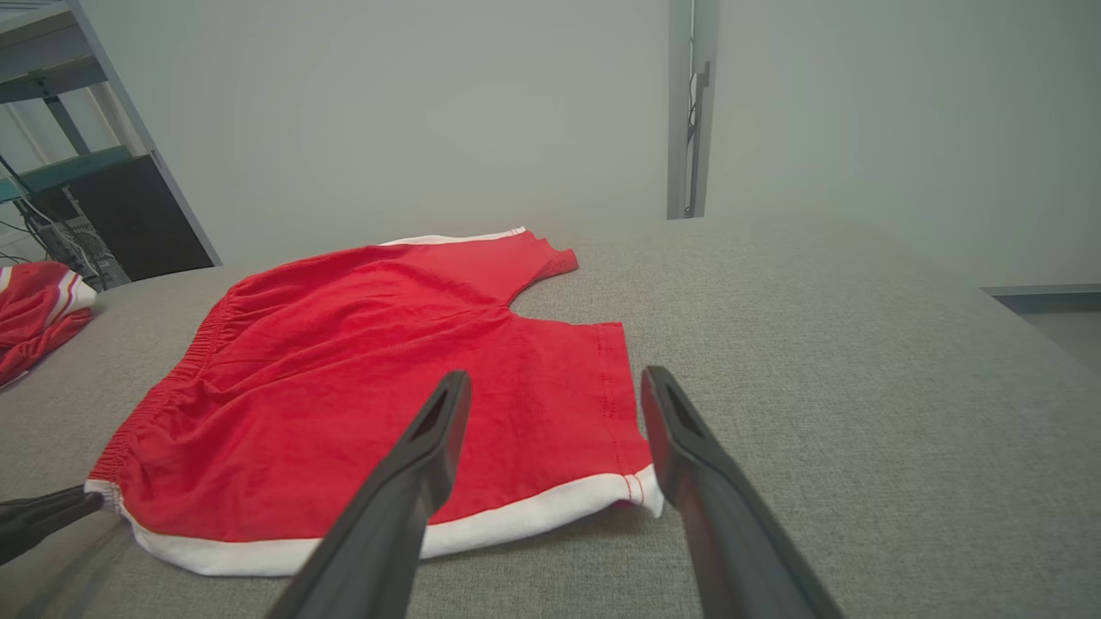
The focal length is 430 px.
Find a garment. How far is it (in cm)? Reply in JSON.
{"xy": [370, 388], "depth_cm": 26.8}
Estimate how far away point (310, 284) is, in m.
0.373
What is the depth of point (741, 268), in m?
0.352
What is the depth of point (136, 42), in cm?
66.7
